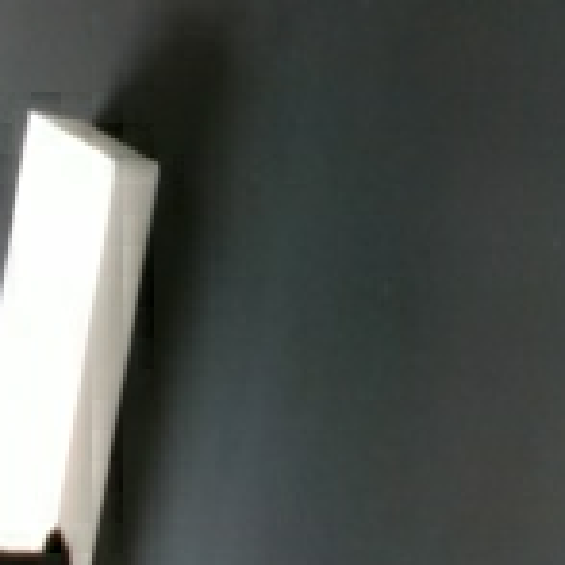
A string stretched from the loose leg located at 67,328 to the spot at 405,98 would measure 8.8 cm.
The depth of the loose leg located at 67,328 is 13.7 cm.
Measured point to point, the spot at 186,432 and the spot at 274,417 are 2.5 cm apart.
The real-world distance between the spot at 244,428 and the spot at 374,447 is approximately 3.5 cm.
